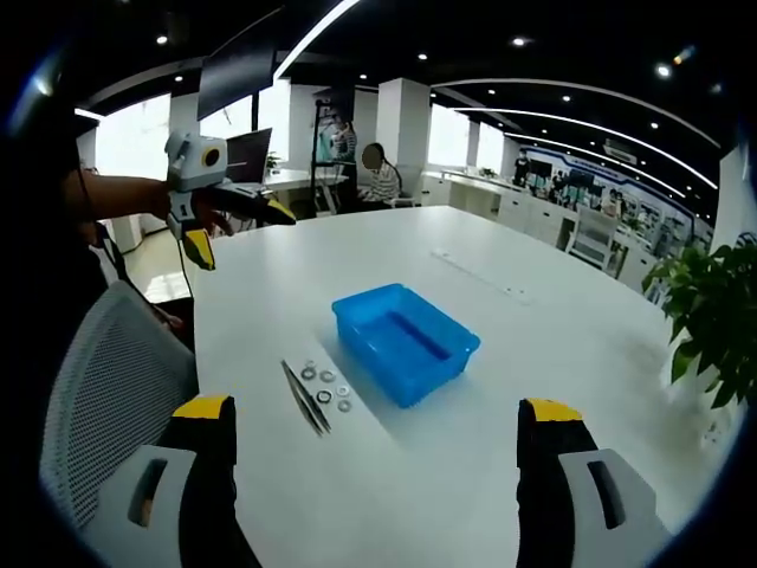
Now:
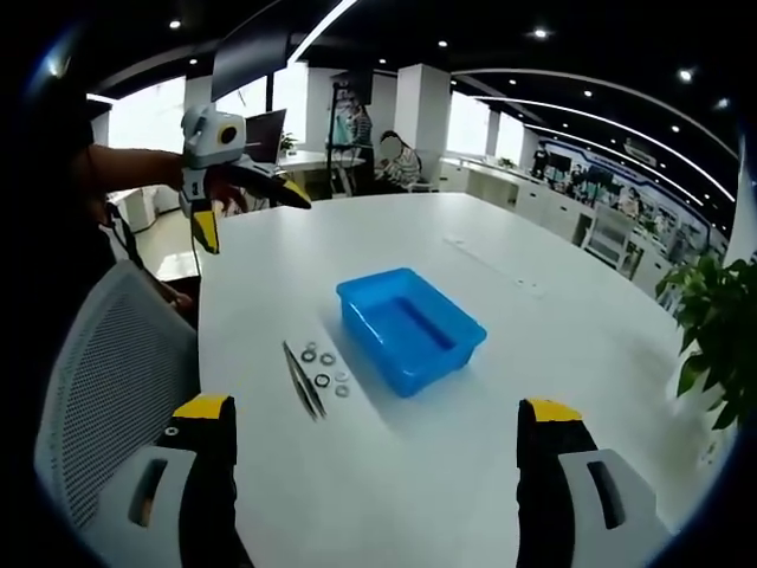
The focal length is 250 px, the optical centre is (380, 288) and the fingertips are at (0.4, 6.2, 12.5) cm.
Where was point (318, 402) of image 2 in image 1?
[322, 417]
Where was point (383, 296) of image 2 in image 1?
[377, 311]
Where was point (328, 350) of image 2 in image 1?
[327, 367]
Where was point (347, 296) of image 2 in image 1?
[342, 313]
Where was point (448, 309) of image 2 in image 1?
[442, 321]
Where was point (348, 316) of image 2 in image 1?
[344, 333]
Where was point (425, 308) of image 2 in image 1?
[418, 321]
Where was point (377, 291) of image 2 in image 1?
[372, 307]
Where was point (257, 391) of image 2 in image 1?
[259, 409]
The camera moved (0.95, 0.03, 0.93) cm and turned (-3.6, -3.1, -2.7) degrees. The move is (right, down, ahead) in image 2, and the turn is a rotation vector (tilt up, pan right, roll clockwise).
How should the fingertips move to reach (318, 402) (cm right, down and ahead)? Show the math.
In image 1: (322, 417)
Lens distortion: too large to triangulate
Estimated depth: about 23.9 cm
Right of the camera: about -6.5 cm
Down from the camera: about 12.0 cm
Offset = (right, down, depth) - fingertips = (-6.5, 12.0, 23.9) - (0.4, 6.2, 12.5) = (-6.9, 5.8, 11.4) cm
Would the fingertips close on that exact spot? no
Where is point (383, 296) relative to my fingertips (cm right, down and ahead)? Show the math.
In image 1: (377, 311)
Lens distortion: small
Without the rotation = (377, 311) rotated by (3.6, 3.1, 2.7) degrees = (390, 295)
Disparity in x = 390 - 383 = 7 px, too small to triangulate
Estimated depth: about 37.8 cm
Right of the camera = (x - centre x) * depth / focal length = (383 - 380) * 37.8 / 250 = 0.5 cm
Down from the camera = (y - centre y) * depth / focal length = (296 - 288) * 37.8 / 250 = 1.2 cm
Offset = (right, down, depth) - fingertips = (0.5, 1.2, 37.8) - (0.4, 6.2, 12.5) = (0.1, -5.0, 25.3) cm
Would the fingertips close on that exact spot? no
